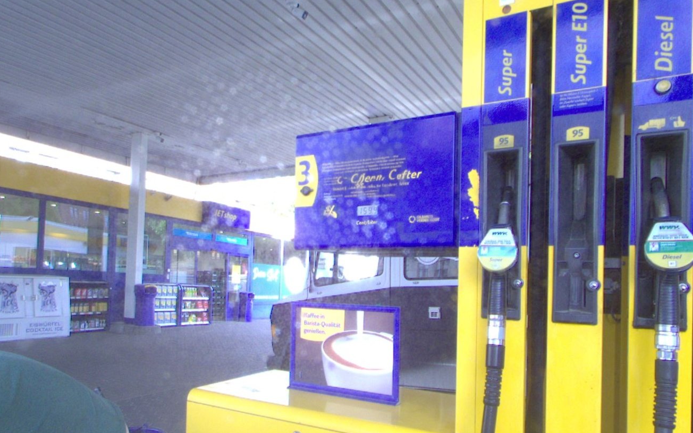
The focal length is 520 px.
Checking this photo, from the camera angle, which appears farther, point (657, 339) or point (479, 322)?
point (479, 322)

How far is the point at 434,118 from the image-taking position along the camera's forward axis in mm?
1309

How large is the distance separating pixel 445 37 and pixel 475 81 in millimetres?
286

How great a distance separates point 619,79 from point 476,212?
0.43 m

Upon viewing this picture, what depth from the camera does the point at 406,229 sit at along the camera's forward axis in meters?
1.28

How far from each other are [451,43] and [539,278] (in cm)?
54

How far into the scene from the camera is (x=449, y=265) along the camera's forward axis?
1423 millimetres

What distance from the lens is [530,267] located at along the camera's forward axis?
4.25 ft

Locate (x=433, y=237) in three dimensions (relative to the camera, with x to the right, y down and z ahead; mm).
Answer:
(212, 52, 1275)

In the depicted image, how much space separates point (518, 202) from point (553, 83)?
13.2 inches

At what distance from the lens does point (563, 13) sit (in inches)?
47.3

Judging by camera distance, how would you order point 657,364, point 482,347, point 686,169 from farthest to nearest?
1. point 482,347
2. point 657,364
3. point 686,169

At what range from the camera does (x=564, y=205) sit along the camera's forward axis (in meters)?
1.57

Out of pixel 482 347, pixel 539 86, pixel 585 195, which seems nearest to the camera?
pixel 585 195

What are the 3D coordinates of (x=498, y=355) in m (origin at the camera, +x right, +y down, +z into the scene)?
(1.47, 1.29, 5.09)

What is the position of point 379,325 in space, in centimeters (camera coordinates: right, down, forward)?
(39, 114, 566)

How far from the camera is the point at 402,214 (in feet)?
4.21

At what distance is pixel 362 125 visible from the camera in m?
1.51

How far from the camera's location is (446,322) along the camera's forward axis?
17.5 feet

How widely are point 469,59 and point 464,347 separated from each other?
173 inches

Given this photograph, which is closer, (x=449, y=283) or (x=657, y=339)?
(x=449, y=283)

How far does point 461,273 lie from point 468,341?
405cm

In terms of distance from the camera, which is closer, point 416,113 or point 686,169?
point 686,169
